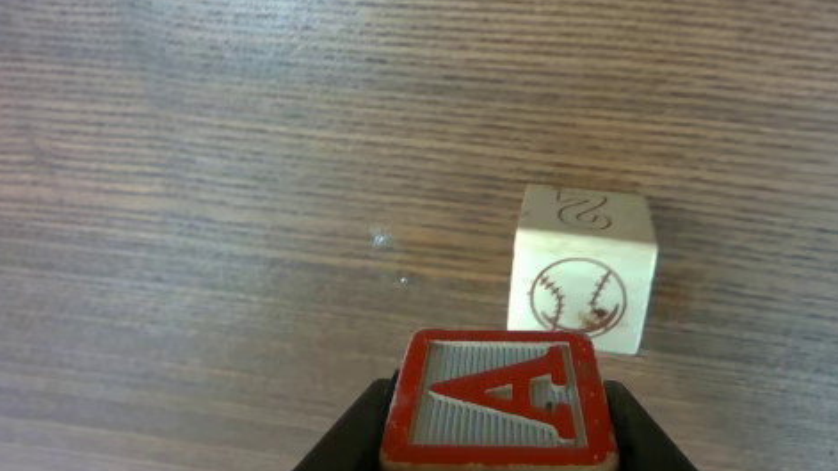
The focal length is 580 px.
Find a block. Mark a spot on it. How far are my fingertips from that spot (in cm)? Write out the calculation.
Where the fingertips would meet: at (500, 409), depth: about 9.5 cm
Block: at (584, 267), depth: about 12.2 cm
Forward = object depth - fingertip depth = 12.2 - 9.5 = 2.7 cm
Right of the fingertips: about 1.8 cm
Down from the fingertips: about -2.0 cm
Distance = sqrt(forward^2 + right^2 + down^2) = sqrt(2.7^2 + 1.8^2 + (-2.0)^2) = 3.8 cm
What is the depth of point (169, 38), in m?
0.148
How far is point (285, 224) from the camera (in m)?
0.164
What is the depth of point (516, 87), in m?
0.142
